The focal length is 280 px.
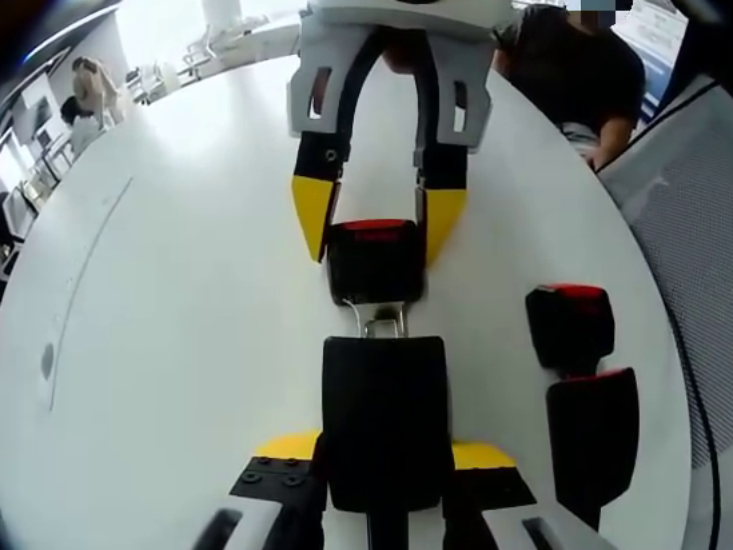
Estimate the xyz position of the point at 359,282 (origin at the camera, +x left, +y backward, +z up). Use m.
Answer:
(0.003, -0.139, -0.004)

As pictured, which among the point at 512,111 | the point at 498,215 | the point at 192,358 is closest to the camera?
the point at 192,358

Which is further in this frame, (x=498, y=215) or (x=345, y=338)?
(x=498, y=215)

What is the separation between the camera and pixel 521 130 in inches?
10.63

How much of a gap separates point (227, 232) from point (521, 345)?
20.0 centimetres

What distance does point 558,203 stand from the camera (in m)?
0.199

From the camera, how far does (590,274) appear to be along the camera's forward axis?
16.0cm

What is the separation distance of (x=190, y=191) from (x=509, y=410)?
289mm

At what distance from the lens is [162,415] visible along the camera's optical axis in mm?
115

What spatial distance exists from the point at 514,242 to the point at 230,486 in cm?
22.4

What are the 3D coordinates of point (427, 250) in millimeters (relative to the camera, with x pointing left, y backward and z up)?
(-32, -147, 13)

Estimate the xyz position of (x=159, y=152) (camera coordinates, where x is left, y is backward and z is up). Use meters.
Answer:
(0.269, -0.271, 0.167)

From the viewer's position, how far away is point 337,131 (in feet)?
0.399

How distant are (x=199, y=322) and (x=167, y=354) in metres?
0.030

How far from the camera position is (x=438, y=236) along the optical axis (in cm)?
14.3

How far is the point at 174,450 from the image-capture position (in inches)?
4.13

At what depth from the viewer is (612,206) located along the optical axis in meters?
0.207

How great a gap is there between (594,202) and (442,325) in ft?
0.725

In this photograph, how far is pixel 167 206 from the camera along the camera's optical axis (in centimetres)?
20.5

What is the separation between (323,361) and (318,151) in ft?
0.314

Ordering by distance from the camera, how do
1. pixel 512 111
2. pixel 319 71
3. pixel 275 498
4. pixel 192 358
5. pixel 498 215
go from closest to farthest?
pixel 275 498
pixel 319 71
pixel 192 358
pixel 498 215
pixel 512 111

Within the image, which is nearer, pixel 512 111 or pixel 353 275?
pixel 353 275

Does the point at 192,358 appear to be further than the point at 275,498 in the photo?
Yes
